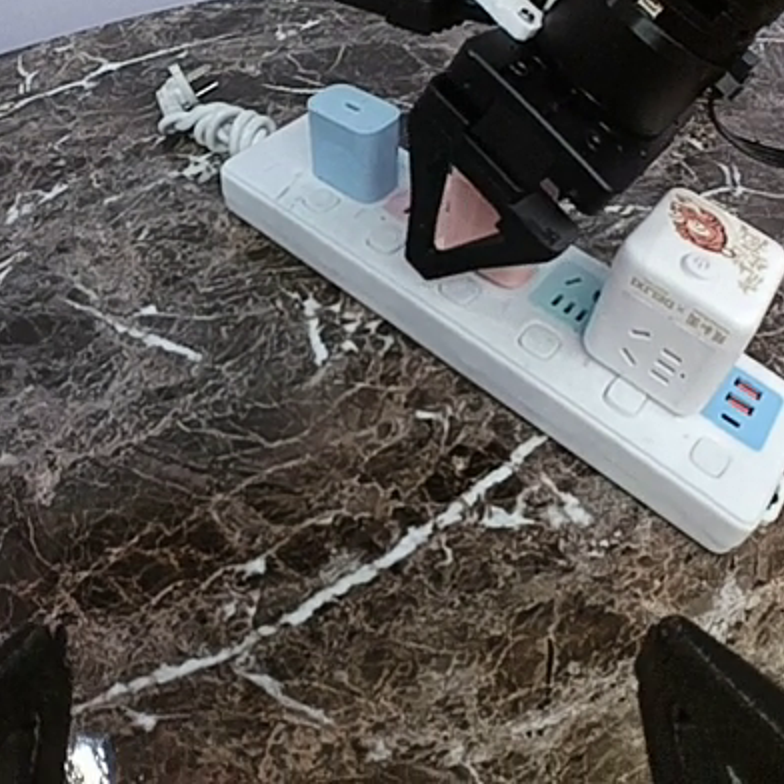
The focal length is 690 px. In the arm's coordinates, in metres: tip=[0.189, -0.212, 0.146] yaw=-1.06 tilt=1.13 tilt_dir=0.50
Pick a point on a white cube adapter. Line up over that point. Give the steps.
White cube adapter: pixel (685, 297)
Where the gripper would land: (352, 743)
Offset right in the image ~ 0.111 m
Offset up in the image ~ 0.120 m
Image right, in the arm's axes = (cos(yaw), sin(yaw)) = (cos(-1.06), sin(-1.06)) = (0.489, -0.872)
Image up, in the arm's axes = (-sin(yaw), cos(yaw)) = (0.872, 0.489)
Move = offset right * image right + offset up * image up = 0.111 * (0.489, -0.872) + 0.120 * (0.872, 0.489) = (0.159, -0.038) m
Target = tip + move = (0.189, -0.212) + (0.159, -0.038) = (0.348, -0.250) m
Distance to move = sqrt(0.159**2 + (-0.038)**2) = 0.163 m
Lined up before moving (within 0.02 m)? 0.163 >= 0.02, so no
